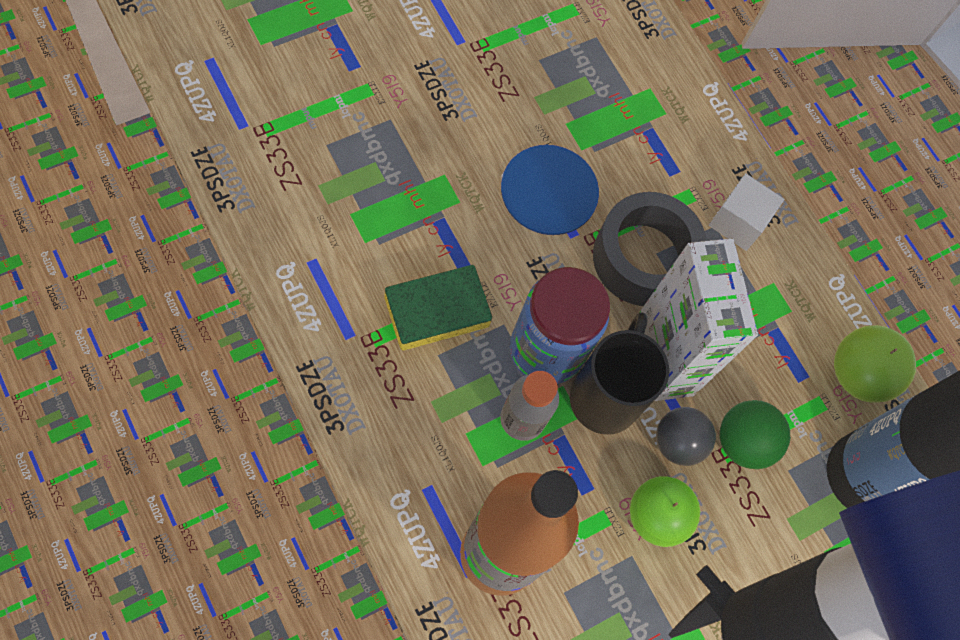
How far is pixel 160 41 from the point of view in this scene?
116.6 centimetres

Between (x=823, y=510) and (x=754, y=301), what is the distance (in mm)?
223

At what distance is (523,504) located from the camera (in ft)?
2.567

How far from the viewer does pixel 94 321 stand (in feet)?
6.515

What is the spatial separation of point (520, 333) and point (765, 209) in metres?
0.303

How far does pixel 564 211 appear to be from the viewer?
3.756ft

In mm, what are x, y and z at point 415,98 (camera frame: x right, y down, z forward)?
(-70, -239, 1176)

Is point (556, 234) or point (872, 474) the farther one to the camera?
point (556, 234)

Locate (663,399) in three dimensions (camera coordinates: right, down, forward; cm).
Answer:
(18.3, 7.9, 108.6)

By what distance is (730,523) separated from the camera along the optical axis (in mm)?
1053

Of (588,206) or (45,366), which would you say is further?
(45,366)

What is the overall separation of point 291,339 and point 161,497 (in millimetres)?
947

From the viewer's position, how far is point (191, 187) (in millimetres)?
1112

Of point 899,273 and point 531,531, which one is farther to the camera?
point 899,273

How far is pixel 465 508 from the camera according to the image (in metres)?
1.030

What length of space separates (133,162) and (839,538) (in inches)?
60.86

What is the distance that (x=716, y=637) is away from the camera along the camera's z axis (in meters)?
1.015
